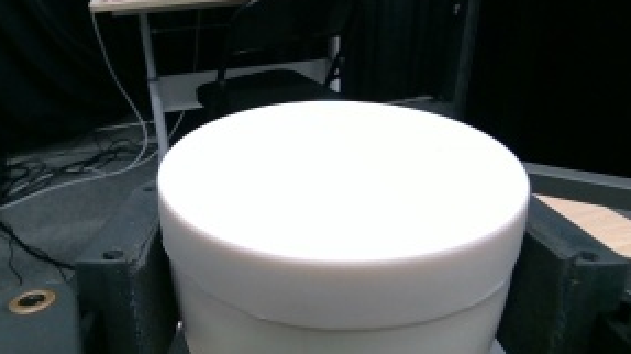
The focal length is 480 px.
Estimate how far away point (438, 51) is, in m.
2.577
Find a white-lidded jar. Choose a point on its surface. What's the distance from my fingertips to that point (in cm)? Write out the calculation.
Where the fingertips would meet: at (323, 219), depth ≈ 11.4 cm
White-lidded jar: at (344, 264), depth ≈ 5.5 cm
Forward = object depth - fingertip depth = 5.5 - 11.4 = -5.9 cm
Right of the fingertips ≈ -0.3 cm
Down from the fingertips ≈ 0.1 cm
Distance = sqrt(forward^2 + right^2 + down^2) = sqrt((-5.9)^2 + (-0.3)^2 + 0.1^2) = 5.9 cm
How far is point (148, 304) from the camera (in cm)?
7.4
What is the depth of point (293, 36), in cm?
148.1
